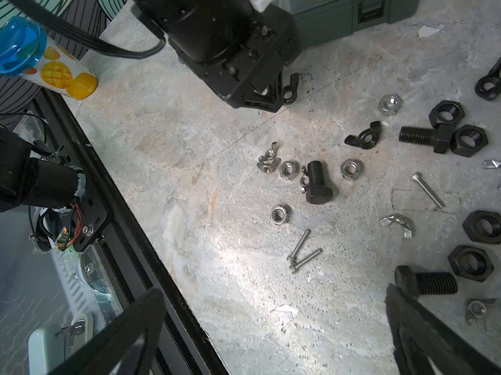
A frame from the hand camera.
If a tracker's offset is estimated x minus true x (rightward positive), and it put the estimate on the screws @ x=307, y=258 when the truth was the black bolt @ x=429, y=284, is the offset positive or negative?
negative
Which of the image's two halves, right or left, should you print if you want the part of the box @ x=359, y=6 out of the print?
left
